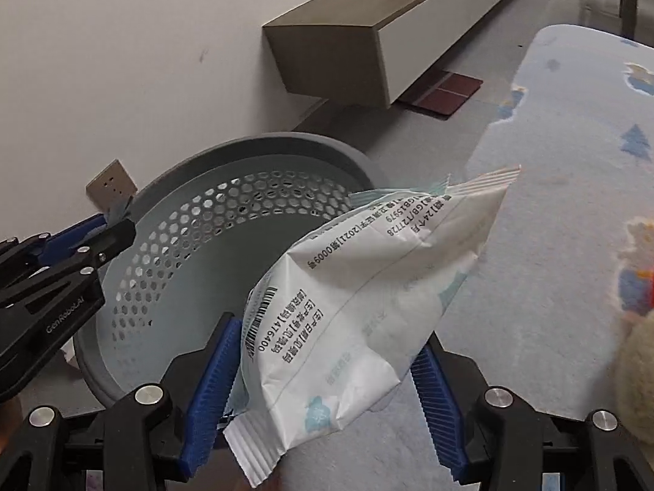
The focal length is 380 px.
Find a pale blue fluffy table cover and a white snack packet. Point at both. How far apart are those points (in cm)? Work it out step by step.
Pale blue fluffy table cover: pixel (615, 130), depth ~ 26.3 cm
White snack packet: pixel (339, 318), depth ~ 9.7 cm
Offset in the image plane ~ 29.5 cm
Depth offset = 26.3 - 9.7 = 16.6 cm
Straight-line distance = sqrt(offset in the image plane**2 + depth offset**2) = sqrt(29.5**2 + 16.6**2) = 33.8 cm
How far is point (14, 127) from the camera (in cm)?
48.8
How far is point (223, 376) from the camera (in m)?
0.093
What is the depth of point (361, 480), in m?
0.158
